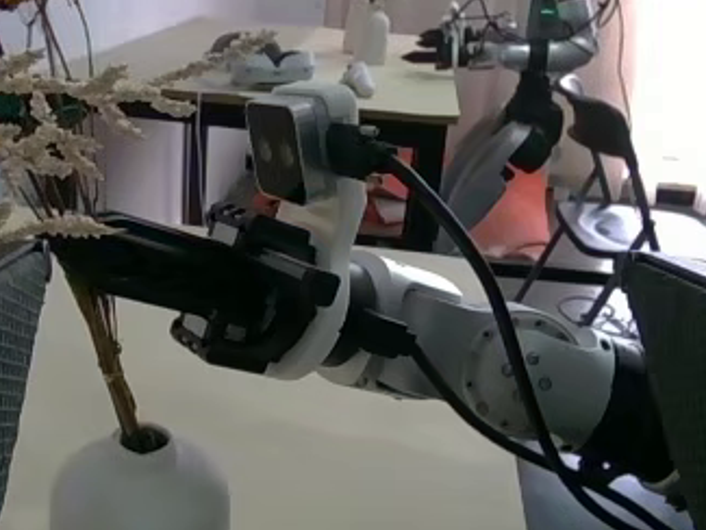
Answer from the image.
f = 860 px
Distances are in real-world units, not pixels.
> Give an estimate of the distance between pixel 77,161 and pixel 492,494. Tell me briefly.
roughly 37.2 centimeters
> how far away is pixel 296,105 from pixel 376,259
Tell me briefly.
It comes to 9.2 centimeters.
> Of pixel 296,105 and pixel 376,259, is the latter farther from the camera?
yes
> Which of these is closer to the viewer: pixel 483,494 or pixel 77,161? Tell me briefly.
Pixel 77,161 is nearer the lens.
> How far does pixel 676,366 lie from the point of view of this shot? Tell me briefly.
Its depth is about 9.6 centimeters.
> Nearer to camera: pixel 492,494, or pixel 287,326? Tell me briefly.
It looks like pixel 287,326 is nearer.
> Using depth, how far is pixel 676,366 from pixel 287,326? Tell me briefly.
Roughly 25.9 centimeters.
